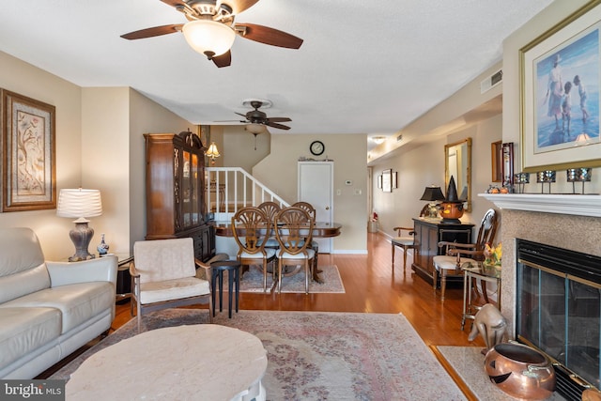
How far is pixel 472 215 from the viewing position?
407cm

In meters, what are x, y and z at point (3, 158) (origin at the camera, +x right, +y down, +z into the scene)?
(-2.69, -0.38, 2.71)

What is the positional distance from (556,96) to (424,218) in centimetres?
284

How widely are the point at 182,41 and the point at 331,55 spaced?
1.31 m

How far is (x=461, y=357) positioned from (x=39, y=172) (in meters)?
4.28

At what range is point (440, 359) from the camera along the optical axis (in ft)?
7.54

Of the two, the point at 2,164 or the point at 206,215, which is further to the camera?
the point at 206,215

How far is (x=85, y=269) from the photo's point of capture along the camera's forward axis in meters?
2.68

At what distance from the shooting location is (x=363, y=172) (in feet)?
21.2

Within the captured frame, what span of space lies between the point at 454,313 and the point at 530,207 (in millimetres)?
1634

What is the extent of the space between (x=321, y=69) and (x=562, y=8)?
1.86 meters

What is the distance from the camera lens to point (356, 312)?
320 cm

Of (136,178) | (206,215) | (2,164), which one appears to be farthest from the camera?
(206,215)

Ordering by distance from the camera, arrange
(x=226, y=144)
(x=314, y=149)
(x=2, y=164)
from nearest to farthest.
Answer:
(x=2, y=164), (x=314, y=149), (x=226, y=144)

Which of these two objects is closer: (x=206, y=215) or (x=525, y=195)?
(x=525, y=195)

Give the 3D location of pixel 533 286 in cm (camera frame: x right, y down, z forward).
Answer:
(171, 63, 219)

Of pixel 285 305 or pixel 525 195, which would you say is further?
pixel 285 305

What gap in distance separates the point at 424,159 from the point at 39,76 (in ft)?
19.0

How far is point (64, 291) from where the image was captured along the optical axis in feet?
7.82

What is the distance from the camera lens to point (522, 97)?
2.20 metres

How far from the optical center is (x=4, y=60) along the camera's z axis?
2.75 meters

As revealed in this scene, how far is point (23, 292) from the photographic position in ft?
7.71

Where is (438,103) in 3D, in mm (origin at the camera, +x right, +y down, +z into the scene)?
(1925, -1353, 4184)
